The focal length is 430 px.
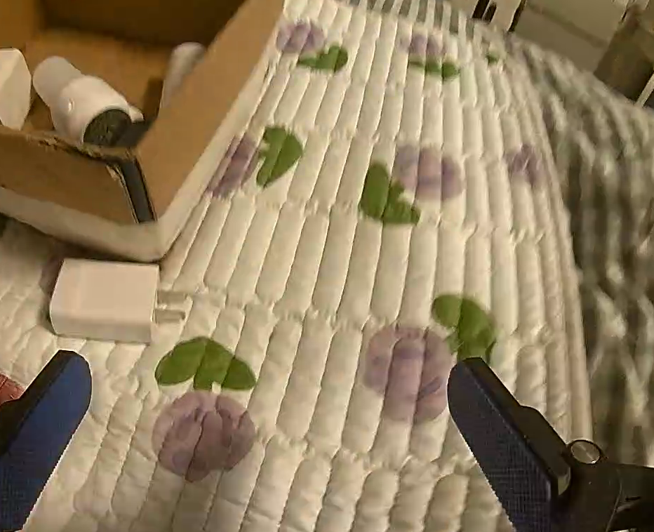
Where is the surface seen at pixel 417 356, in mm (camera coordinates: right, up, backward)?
(42, -42, -195)

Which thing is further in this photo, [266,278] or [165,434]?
[266,278]

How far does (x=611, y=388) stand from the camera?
0.161 meters

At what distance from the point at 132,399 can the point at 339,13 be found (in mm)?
357

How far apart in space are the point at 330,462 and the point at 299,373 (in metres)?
0.045

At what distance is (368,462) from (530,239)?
0.479 feet

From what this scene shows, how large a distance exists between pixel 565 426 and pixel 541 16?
1.682 metres

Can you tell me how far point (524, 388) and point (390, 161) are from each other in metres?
0.154

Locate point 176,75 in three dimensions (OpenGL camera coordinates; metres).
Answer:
(-0.093, 0.120, -0.242)

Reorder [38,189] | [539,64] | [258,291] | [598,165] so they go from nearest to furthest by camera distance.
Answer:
[38,189] < [258,291] < [598,165] < [539,64]

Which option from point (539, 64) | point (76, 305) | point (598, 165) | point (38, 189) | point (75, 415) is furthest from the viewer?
point (539, 64)

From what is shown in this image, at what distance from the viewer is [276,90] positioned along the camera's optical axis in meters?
0.294

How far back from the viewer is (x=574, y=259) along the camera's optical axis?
22.1 centimetres

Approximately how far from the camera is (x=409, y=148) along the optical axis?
26.5 centimetres

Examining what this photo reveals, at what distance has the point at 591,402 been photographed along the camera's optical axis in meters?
0.161

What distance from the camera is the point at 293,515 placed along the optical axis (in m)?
0.156

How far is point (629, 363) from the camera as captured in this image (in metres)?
0.164

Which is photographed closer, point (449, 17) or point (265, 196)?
point (265, 196)

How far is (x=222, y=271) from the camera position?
0.225m

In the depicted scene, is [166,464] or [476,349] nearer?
[166,464]

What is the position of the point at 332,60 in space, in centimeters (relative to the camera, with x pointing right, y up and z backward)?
(0.8, 16.1, -31.6)

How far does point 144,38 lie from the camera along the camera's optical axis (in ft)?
0.942

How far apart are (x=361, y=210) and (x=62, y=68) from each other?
0.216 m
